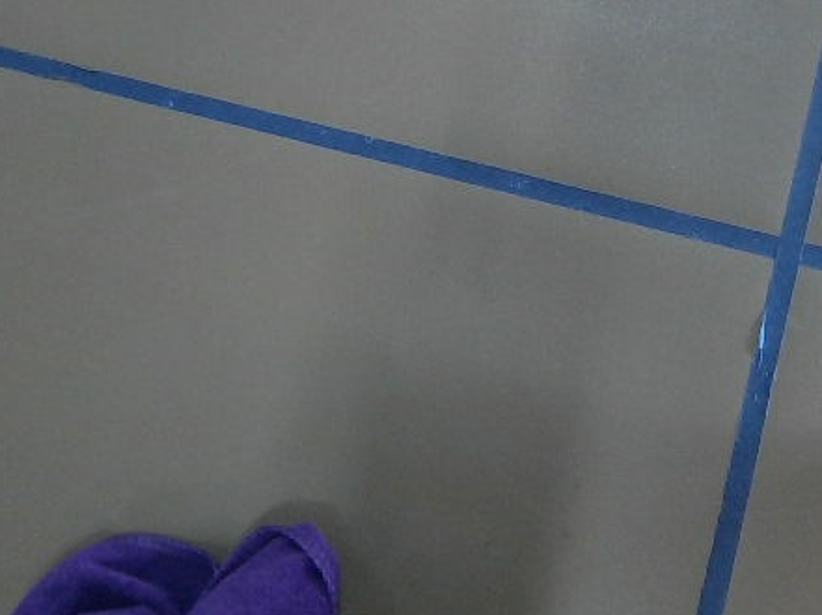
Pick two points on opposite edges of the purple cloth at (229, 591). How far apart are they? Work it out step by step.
True size ≈ 13.2 cm
Endpoints: (30, 591), (338, 591)
Size in the image = 338 − 30 = 308 px
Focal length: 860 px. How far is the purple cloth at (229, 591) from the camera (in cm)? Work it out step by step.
Distance from the camera = focal length × true size ÷ size in the image = 860 × 13.2 ÷ 308 = 36.9 cm
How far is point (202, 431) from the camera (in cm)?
38.0
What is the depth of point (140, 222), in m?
0.40
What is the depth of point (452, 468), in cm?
36.9
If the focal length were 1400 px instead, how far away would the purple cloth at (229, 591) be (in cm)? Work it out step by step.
Distance from the camera = focal length × true size ÷ size in the image = 1400 × 13.2 ÷ 308 = 60.0 cm
